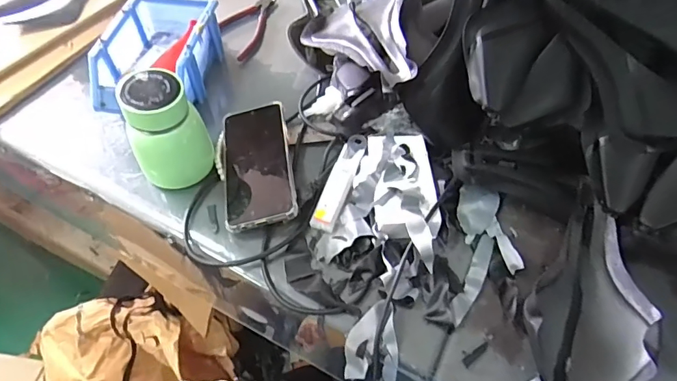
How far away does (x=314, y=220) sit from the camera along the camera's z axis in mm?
487

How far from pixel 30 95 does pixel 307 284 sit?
1.562 feet

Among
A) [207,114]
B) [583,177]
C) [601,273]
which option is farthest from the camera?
[207,114]

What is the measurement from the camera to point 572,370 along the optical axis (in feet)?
1.27

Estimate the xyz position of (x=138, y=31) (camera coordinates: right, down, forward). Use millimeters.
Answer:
(-272, -216, 613)

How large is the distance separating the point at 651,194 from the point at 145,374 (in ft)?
3.33

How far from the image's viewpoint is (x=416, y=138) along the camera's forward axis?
527mm

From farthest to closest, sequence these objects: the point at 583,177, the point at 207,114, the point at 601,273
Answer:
the point at 207,114, the point at 583,177, the point at 601,273

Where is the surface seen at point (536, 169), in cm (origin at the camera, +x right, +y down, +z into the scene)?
(22.3, -2.4, 50.9)

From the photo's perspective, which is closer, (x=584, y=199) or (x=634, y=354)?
(x=634, y=354)

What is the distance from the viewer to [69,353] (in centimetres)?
102.5

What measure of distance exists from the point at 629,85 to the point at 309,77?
417 mm

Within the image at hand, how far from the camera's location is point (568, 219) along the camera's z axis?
0.48 meters

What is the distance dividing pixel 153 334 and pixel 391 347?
634 mm

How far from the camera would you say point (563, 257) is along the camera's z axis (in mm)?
452

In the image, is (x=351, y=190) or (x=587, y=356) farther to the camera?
(x=351, y=190)

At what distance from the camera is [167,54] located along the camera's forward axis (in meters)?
0.62

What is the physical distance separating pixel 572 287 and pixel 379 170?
220 millimetres

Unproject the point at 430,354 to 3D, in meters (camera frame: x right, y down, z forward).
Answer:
(0.085, 0.151, 0.421)

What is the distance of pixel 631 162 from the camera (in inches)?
18.21

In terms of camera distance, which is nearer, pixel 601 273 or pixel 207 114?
pixel 601 273

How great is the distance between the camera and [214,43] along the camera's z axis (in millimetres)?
630

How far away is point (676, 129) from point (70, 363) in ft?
3.93
